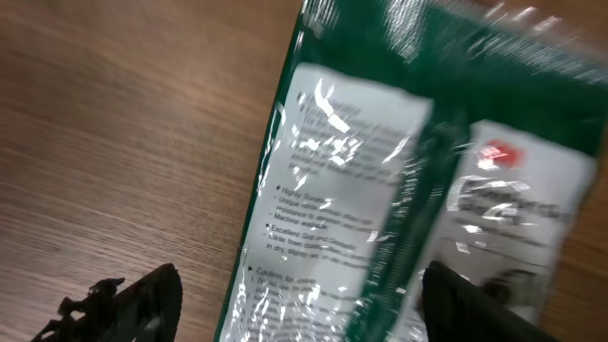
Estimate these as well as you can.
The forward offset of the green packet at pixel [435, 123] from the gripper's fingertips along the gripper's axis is 1.8 in.
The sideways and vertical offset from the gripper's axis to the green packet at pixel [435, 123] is 2.0 in to the right and 1.4 in up.
